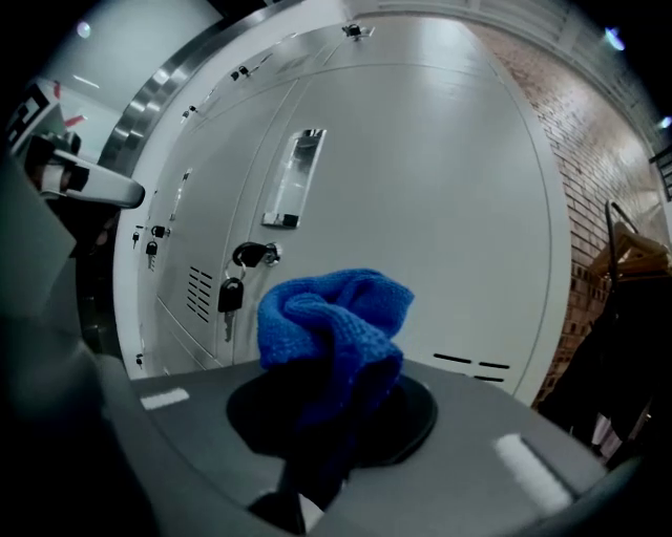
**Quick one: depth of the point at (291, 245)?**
126 millimetres

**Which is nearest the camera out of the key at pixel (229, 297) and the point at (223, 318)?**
the key at pixel (229, 297)

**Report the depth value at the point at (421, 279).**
95 millimetres

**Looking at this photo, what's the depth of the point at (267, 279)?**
132 millimetres

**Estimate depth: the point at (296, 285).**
96 millimetres

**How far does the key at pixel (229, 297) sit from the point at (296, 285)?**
56 millimetres

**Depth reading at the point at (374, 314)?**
91 millimetres

